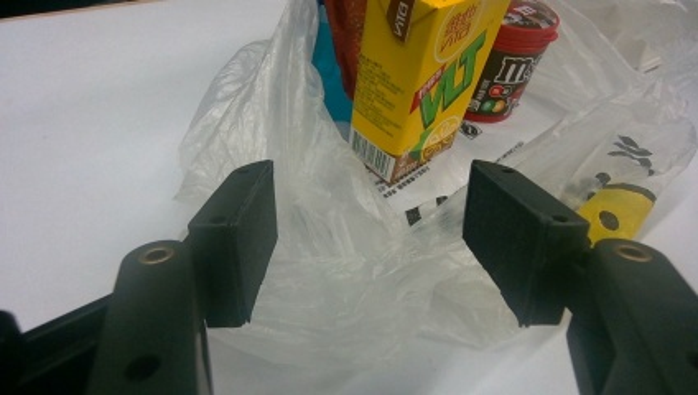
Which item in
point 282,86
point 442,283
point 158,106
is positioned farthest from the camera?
point 158,106

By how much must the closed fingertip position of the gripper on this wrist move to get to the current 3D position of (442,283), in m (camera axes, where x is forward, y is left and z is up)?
(0.047, -0.036, -0.042)

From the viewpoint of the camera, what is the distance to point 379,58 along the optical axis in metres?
0.180

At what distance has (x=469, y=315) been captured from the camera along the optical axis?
0.164 m

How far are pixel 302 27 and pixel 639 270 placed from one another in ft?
0.582

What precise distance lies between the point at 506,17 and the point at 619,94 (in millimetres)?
87

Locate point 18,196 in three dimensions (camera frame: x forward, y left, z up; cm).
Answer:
(19.3, 17.9, 0.1)

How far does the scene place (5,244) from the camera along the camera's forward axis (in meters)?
0.173

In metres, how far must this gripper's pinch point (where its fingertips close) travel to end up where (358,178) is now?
0.055

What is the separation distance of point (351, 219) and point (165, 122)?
0.552 feet

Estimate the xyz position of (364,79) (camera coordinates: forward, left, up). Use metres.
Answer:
(0.195, -0.008, 0.064)

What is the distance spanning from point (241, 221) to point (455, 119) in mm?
183

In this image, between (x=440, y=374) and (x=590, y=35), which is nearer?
(x=440, y=374)

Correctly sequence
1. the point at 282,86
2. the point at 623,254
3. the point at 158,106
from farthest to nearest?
the point at 158,106
the point at 282,86
the point at 623,254

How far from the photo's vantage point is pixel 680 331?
2.07 inches

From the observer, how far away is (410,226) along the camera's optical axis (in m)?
0.155

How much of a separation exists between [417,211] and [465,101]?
96mm

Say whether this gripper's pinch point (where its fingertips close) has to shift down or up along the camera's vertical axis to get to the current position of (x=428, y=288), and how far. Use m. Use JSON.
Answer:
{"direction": "down", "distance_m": 0.041}

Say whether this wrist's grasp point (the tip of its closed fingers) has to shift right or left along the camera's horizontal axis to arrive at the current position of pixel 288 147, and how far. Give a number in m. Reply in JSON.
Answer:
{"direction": "left", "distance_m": 0.033}

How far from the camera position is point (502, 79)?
24.8 centimetres

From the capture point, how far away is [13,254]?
171 millimetres

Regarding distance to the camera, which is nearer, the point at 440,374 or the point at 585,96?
the point at 440,374

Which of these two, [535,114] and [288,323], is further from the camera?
[535,114]

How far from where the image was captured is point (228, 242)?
3.00 inches

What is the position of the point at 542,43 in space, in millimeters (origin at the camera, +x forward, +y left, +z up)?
(232, -126, 101)

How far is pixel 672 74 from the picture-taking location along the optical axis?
9.21 inches

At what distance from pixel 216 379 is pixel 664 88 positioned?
30.5 cm
